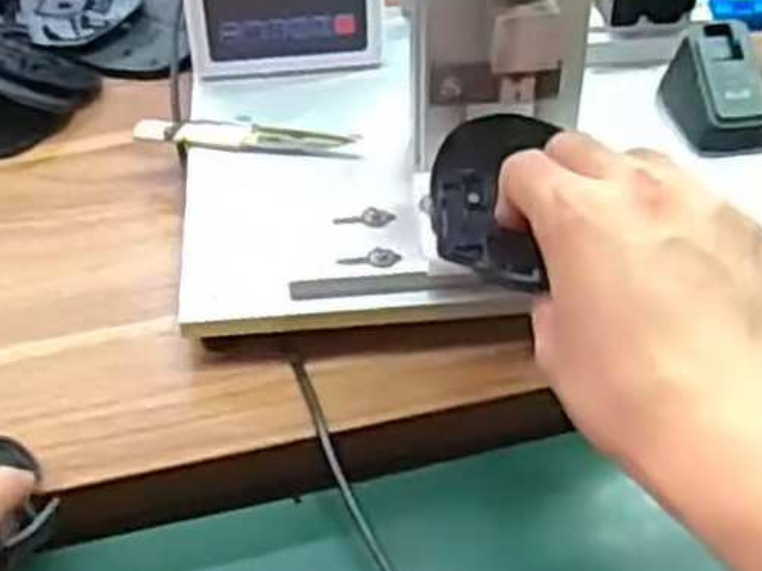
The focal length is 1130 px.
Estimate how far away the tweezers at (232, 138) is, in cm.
59.7
